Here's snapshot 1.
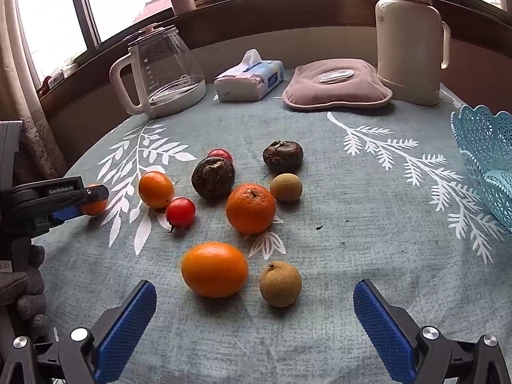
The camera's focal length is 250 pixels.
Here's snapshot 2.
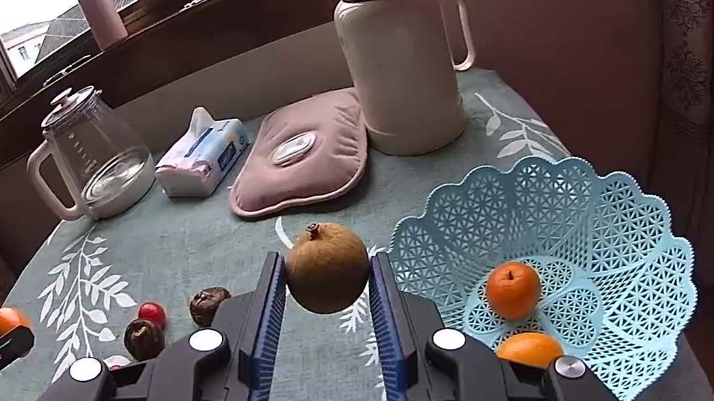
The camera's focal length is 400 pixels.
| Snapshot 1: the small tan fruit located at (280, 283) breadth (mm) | 25 |
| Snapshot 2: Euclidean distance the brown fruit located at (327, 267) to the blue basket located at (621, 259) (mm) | 244 |
